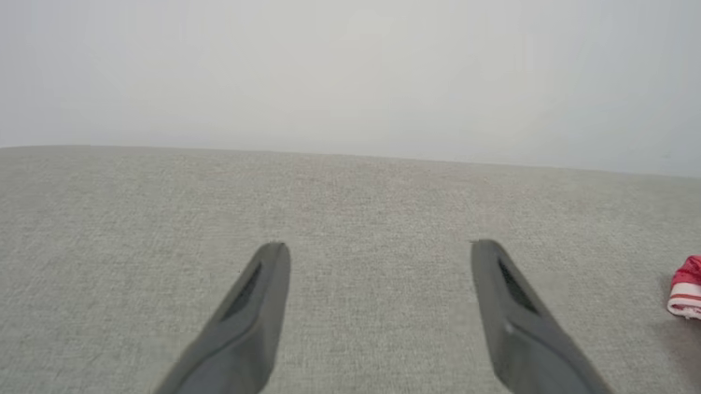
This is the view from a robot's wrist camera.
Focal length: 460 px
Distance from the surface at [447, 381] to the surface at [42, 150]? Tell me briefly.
Roughly 15.8 inches.

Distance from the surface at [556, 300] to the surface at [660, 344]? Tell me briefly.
Roughly 2.2 inches.

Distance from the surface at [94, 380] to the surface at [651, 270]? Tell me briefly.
Roughly 12.6 inches.

